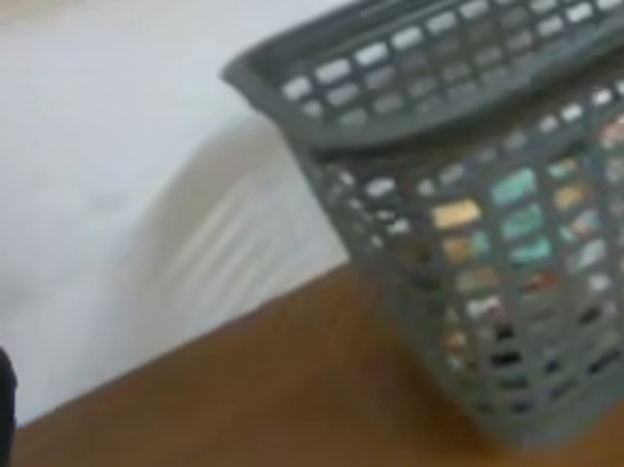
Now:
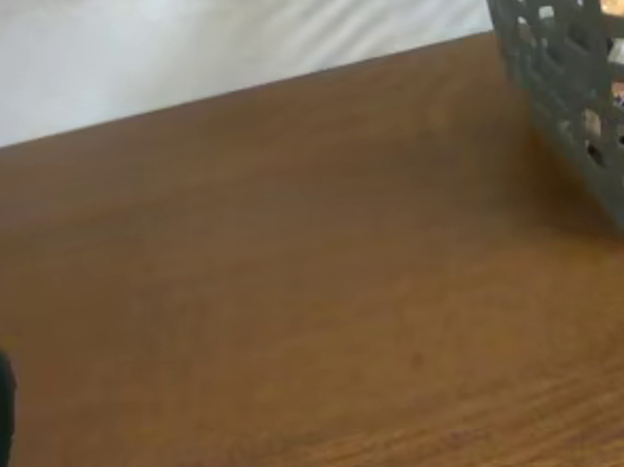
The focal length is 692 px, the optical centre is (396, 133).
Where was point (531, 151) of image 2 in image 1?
[413, 374]
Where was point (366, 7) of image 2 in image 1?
[258, 260]
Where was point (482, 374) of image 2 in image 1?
out of view
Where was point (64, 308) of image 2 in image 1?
out of view
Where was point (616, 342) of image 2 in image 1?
out of view
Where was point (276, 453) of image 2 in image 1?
out of view
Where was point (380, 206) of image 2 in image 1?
[303, 455]
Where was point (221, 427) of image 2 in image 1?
out of view
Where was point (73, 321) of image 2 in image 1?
out of view
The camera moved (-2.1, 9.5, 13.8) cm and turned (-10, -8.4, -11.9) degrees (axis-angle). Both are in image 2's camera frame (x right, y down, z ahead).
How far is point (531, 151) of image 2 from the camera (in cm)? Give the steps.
In image 1: (413, 374)
Lens distortion: small
Without the rotation = (413, 374) rotated by (10, 8.4, 11.9) degrees = (476, 256)
Shift in y = 256 - 151 = 105 px
Pixels from centre = 256 - 133 = 123 px
Depth = (focal length * move down - pixels from centre * move ahead) / shift = (692 * 9.5 - 123 * 13.8) / 105 = (6574 - 1697.4) / 105 = 4876.6 / 105 = 46.4 cm
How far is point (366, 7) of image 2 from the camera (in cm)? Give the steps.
In image 1: (258, 260)
Lens distortion: small
Without the rotation = (258, 260) rotated by (10, 8.4, 11.9) degrees = (352, 118)
Shift in y = 118 - 7 = 111 px
Pixels from centre = 118 - 133 = -15 px
Depth = (focal length * move down - pixels from centre * move ahead) / shift = (692 * 9.5 - (-15) * 13.8) / 111 = (6574 - (-207)) / 111 = 6781 / 111 = 61.1 cm
